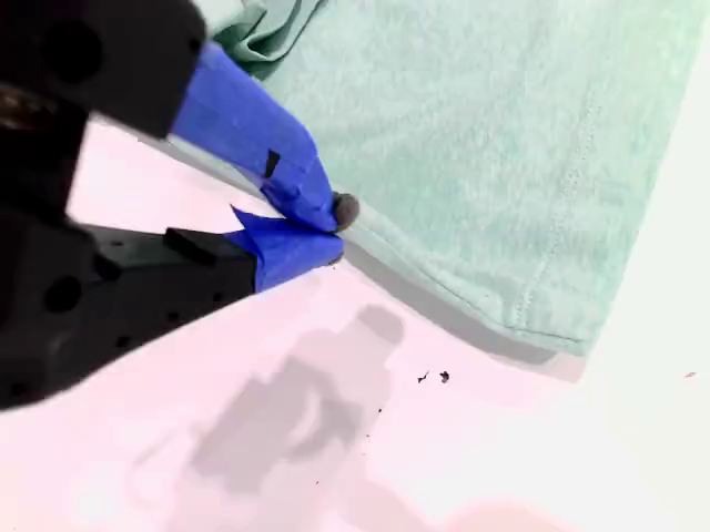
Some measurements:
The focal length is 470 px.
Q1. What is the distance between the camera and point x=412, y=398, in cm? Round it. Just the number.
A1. 14

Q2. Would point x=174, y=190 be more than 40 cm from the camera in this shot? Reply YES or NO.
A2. NO

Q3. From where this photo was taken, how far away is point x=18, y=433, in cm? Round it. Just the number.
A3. 19

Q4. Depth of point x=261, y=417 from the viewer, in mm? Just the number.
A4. 157

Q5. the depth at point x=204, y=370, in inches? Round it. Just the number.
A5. 7

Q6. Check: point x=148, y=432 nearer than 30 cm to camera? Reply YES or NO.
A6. YES

